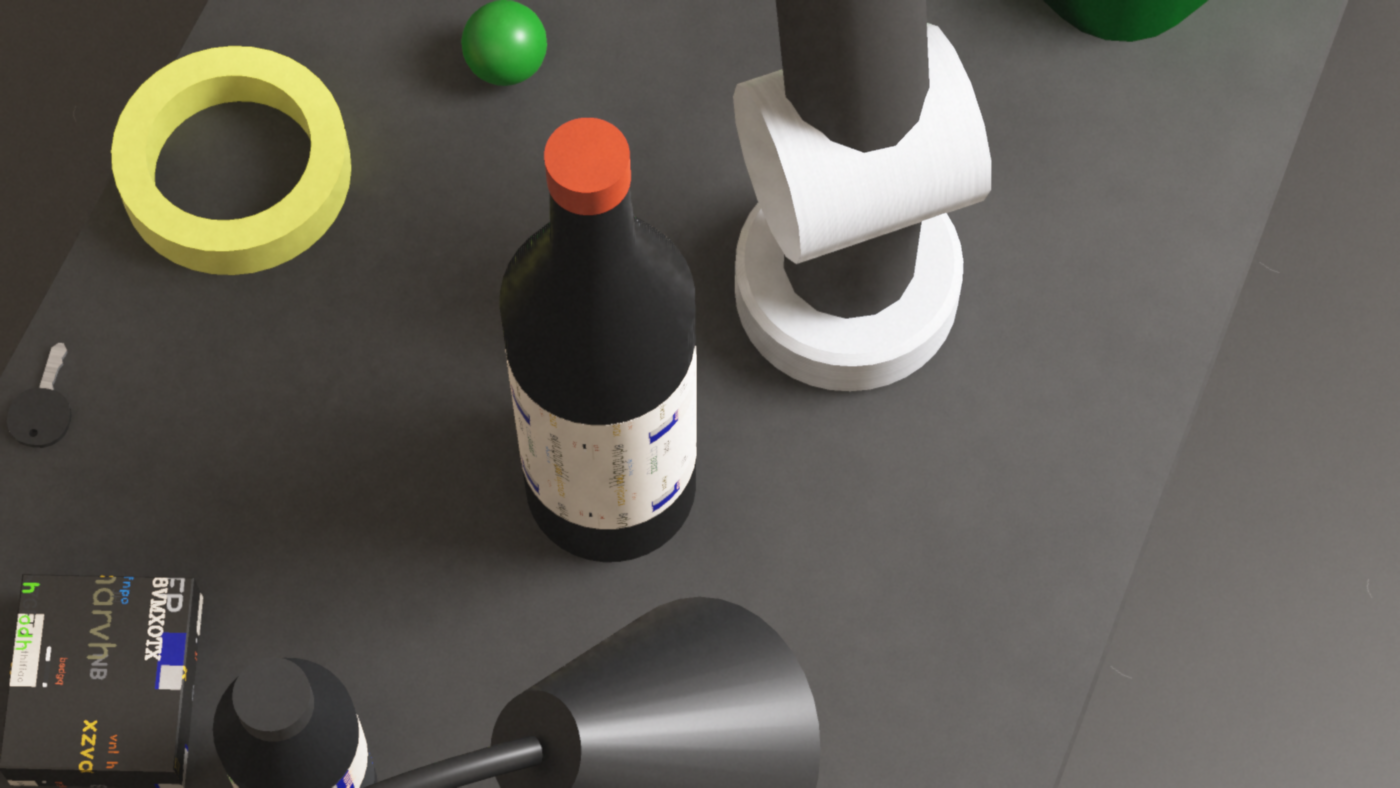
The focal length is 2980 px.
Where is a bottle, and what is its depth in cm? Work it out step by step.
Position in the image: (290, 729)
Edges: (213, 722), (359, 722)
Span in pixels = 359 - 213 = 146 px
Actual span ≈ 5.7 cm
Depth = focal length * actual span / span in pixels = 2980 * 5.7 / 146 = 116.3 cm
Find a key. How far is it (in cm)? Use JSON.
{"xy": [41, 408], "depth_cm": 133.4}
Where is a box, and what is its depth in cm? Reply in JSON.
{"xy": [101, 681], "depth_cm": 125.7}
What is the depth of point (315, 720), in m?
1.163
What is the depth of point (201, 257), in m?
1.352
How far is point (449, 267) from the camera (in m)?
1.367
